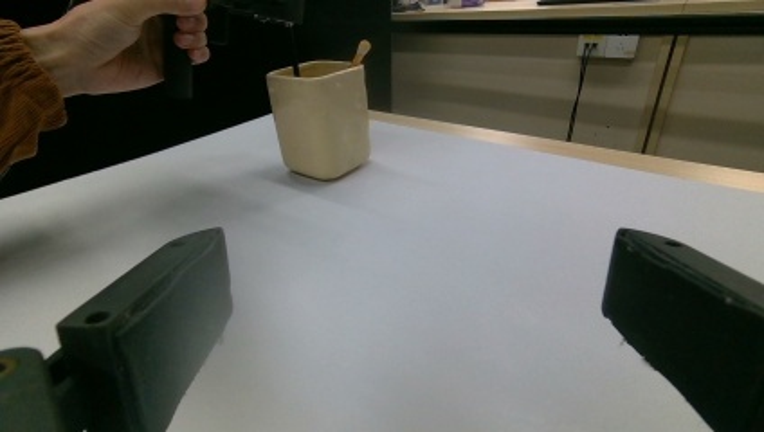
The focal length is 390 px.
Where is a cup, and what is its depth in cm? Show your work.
Pixel: (319, 103)
Edge pixels: (276, 126), (369, 114)
Span in the image = √((369 - 276)² + (126 - 114)²) = 94 px
Actual span ≈ 10.0 cm
Depth = focal length × actual span / span in the image = 390 × 10.0 / 94 = 41.5 cm
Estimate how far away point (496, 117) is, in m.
1.594
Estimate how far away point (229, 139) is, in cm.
58.6
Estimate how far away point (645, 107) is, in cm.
127.9
